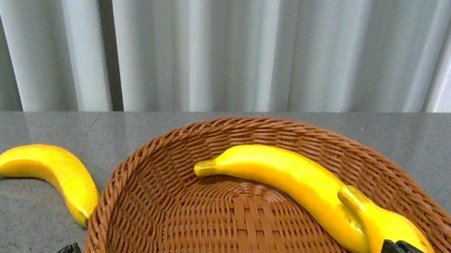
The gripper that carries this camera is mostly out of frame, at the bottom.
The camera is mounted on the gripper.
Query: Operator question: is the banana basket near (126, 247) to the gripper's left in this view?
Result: yes
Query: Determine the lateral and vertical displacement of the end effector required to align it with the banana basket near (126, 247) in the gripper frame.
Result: 58 mm left, 122 mm down
